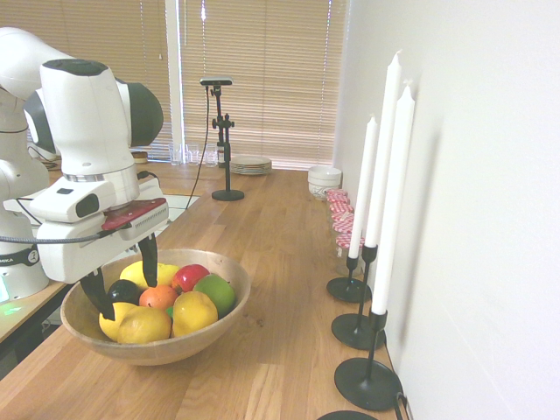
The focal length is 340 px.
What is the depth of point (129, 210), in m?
0.500
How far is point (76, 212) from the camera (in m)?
0.405
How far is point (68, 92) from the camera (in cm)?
38.8
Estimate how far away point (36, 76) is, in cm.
58.7
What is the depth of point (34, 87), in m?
0.596
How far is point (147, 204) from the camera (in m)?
0.533
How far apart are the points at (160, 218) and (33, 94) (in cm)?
23.7
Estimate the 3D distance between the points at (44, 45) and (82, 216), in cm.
38.6
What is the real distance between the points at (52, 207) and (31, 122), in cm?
13.2
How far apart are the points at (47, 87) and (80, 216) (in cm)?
15.2
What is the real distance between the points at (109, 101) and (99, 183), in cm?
10.1
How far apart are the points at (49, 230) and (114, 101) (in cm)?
17.3
